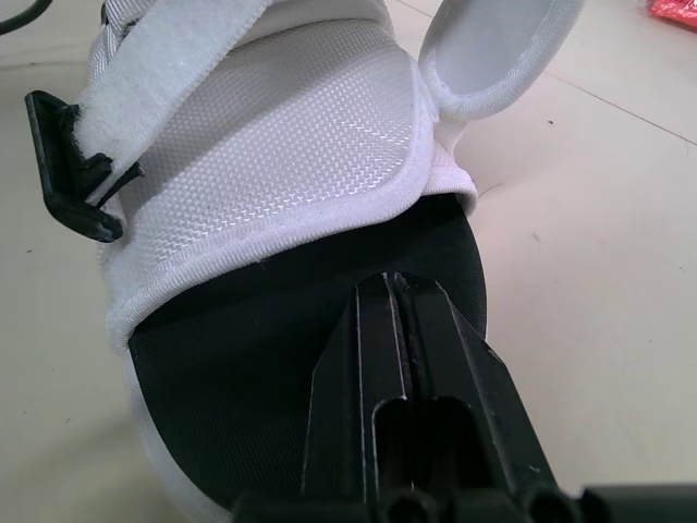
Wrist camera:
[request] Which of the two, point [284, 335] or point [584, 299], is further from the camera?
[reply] point [584, 299]
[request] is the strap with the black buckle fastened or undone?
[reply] it looks undone, with the strap hanging loose.
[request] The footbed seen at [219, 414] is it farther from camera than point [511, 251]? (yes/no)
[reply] no
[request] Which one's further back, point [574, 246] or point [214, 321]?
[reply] point [574, 246]
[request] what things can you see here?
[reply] a white and black sandal, a black gripper, a pale floor, part of a dark cable and a bit of something red
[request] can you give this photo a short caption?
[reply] gripper reaching over a white sandal
